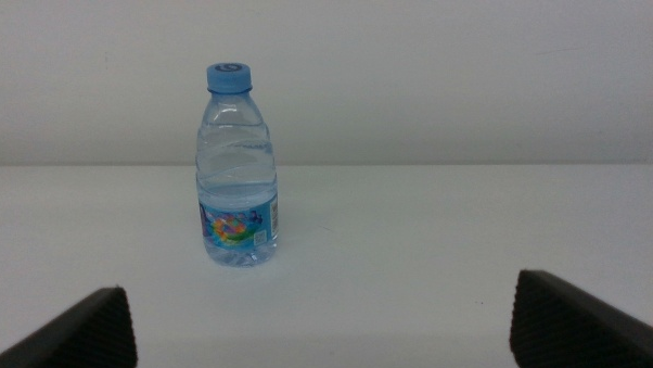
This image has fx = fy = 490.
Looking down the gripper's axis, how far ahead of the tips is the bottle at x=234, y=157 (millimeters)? 248 mm.
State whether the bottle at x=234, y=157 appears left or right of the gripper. Left.
